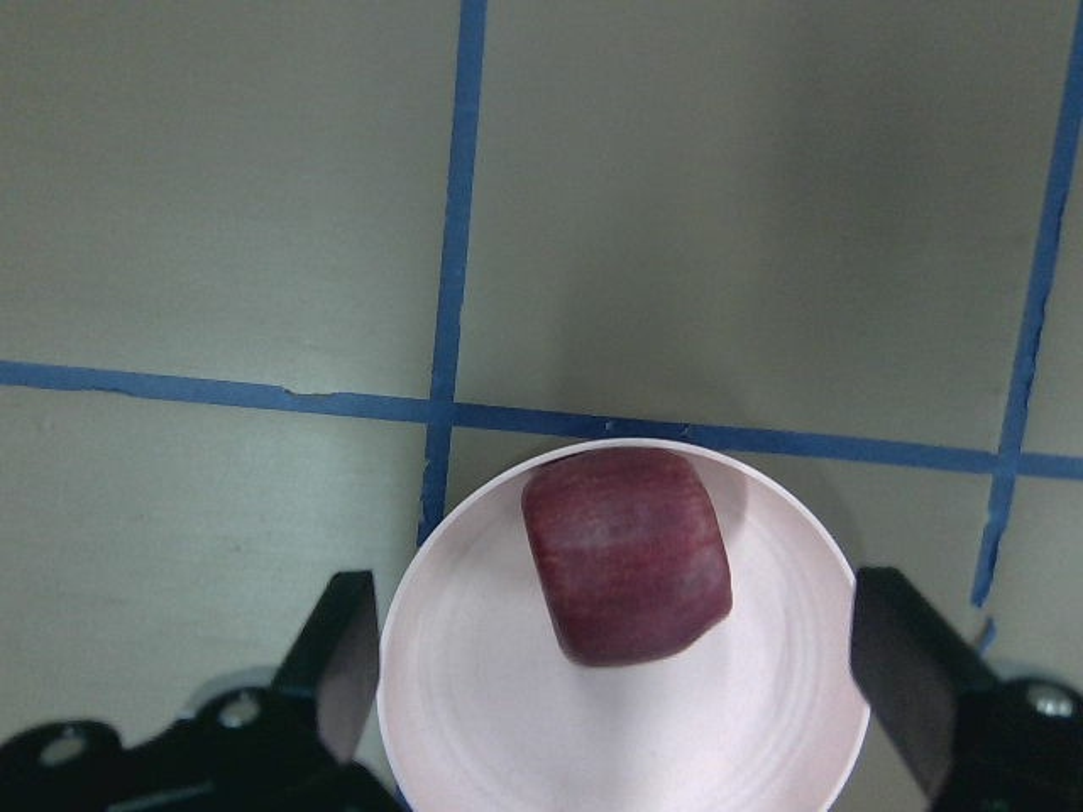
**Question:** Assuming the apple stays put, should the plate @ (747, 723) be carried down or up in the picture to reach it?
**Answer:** up

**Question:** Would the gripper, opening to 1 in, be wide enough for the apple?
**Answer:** no

